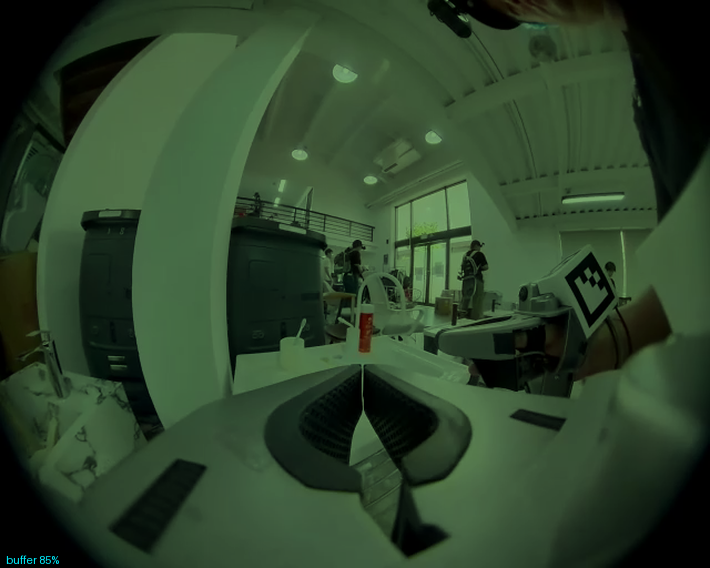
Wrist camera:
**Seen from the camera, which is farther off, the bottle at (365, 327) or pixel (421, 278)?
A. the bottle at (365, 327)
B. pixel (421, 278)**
B

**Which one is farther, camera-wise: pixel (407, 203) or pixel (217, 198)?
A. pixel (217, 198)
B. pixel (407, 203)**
B

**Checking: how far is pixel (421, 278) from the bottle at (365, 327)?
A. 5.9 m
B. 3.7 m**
A

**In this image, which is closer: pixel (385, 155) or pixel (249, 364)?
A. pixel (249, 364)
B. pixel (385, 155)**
A

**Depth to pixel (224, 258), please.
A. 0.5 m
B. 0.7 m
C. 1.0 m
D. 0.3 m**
A

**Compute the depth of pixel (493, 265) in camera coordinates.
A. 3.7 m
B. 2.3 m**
A

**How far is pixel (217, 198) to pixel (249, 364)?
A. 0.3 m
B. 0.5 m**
B

